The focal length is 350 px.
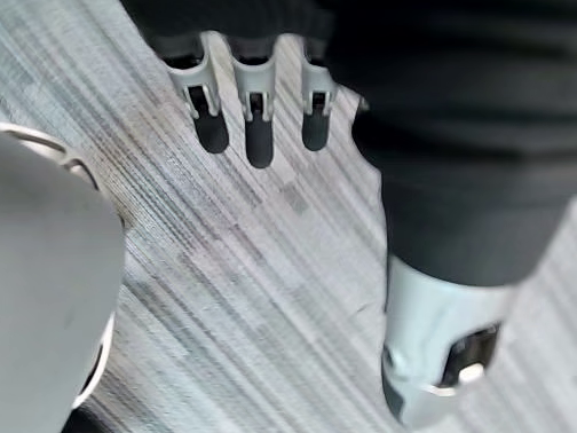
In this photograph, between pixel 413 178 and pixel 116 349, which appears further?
pixel 116 349

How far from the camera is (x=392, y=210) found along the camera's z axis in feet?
0.242

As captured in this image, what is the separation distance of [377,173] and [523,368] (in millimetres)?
498

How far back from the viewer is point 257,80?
0.150m

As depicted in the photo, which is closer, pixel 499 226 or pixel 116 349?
pixel 499 226

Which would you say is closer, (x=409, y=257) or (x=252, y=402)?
(x=409, y=257)

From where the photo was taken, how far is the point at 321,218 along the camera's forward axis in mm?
576

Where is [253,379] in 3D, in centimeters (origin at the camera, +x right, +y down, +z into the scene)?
(-5.6, 25.9, 55.3)

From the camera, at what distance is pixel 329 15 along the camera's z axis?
0.065 meters

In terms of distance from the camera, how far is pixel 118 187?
1.617 ft

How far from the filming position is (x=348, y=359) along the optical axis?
23.43 inches

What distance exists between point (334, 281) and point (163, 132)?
13.98 inches

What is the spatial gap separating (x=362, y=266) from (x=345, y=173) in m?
0.162

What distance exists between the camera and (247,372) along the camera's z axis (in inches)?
21.68

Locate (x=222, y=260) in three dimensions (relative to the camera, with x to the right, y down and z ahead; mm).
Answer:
(-102, 67, 537)

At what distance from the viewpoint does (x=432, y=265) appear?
71mm

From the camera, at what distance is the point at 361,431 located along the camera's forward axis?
59.7 centimetres

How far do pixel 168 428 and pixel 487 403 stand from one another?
57.6cm

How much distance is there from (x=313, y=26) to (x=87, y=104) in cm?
51.0

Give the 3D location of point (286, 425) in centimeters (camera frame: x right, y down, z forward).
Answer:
(-0.3, 34.0, 56.5)

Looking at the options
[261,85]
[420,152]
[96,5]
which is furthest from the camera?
[96,5]

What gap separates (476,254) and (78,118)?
539 millimetres

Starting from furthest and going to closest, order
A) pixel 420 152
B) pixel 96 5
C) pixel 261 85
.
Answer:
pixel 96 5 > pixel 261 85 > pixel 420 152
